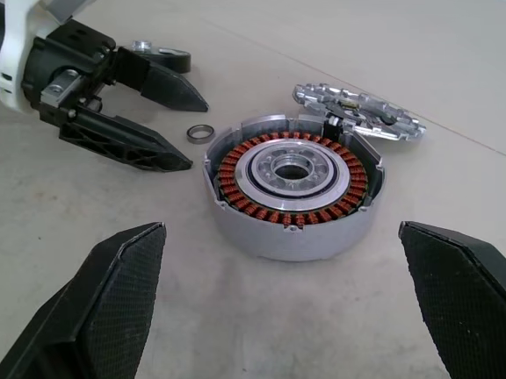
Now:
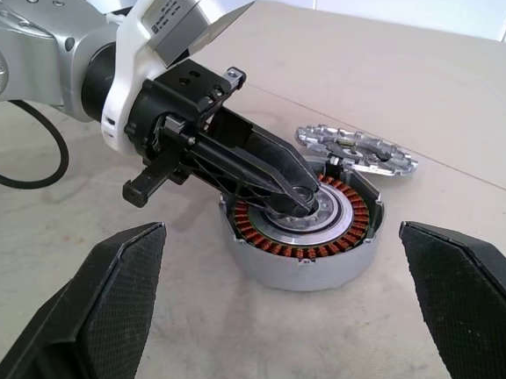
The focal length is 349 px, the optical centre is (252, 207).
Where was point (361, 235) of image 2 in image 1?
[357, 203]
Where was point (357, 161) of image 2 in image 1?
[358, 123]
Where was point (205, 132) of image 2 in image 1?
moved
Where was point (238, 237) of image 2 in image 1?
[220, 199]
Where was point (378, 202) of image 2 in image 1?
[378, 167]
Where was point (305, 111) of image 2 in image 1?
[307, 70]
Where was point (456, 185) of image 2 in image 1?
[466, 154]
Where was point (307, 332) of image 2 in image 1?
[290, 306]
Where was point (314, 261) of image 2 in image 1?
[301, 228]
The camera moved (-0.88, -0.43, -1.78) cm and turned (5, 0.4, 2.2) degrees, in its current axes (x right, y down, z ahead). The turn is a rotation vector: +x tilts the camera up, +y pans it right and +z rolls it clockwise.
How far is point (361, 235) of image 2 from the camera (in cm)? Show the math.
In image 1: (357, 203)
Lens distortion: small
Corrected for the turn = (357, 203) rotated by (-5, -0.4, -2.2) degrees = (355, 229)
Shift in x = 355 − 361 = -6 px, too small to triangulate
Depth ≈ 18.1 cm
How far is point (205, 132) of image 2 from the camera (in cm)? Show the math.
In image 1: it moved, so can't triangulate
Depth ≈ 17.2 cm
